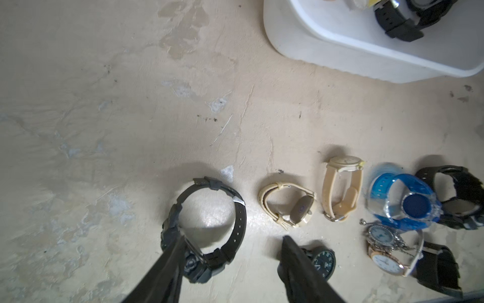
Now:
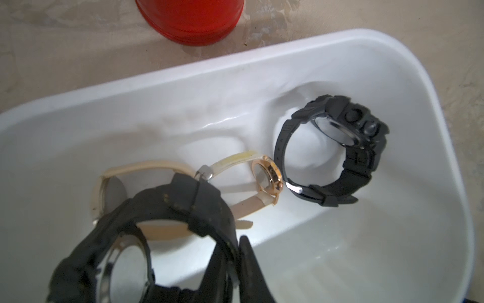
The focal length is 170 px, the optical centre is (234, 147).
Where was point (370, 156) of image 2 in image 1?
[445, 5]
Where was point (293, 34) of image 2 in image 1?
out of view
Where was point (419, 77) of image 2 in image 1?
out of view
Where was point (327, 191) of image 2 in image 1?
[405, 28]
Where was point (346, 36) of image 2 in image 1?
out of view
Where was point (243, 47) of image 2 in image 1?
out of view
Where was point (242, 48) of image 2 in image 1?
out of view
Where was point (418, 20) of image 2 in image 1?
out of view
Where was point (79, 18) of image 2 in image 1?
out of view
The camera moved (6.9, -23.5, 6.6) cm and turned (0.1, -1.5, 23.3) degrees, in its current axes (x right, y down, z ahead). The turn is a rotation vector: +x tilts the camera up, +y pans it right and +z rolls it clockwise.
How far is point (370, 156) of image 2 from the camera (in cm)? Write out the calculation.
In image 1: (445, 5)
Lens distortion: small, but non-square pixels can throw off triangulation
Estimated depth: about 11.7 cm
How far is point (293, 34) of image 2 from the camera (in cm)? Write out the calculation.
In image 1: out of view, so can't triangulate
Estimated depth: about 15.6 cm
